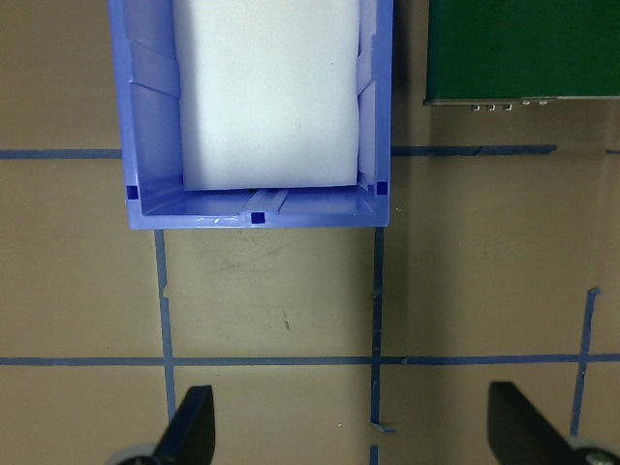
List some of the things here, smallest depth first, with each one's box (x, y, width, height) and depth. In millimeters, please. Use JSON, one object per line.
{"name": "blue plastic bin", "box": [108, 0, 285, 230], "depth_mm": 354}
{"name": "white foam sheet", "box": [173, 0, 186, 190], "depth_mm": 428}

